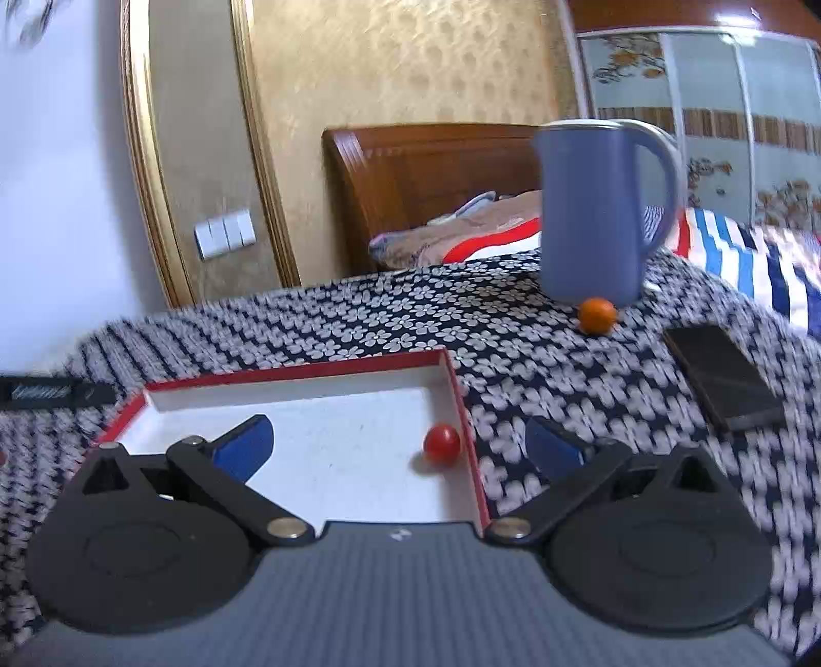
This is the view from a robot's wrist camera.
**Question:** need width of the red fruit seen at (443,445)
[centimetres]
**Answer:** 2.5 cm

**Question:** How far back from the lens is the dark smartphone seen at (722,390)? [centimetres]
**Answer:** 23.6 cm

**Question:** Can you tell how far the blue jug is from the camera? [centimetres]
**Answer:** 41.7 cm

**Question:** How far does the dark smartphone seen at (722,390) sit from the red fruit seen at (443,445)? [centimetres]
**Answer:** 24.9 cm

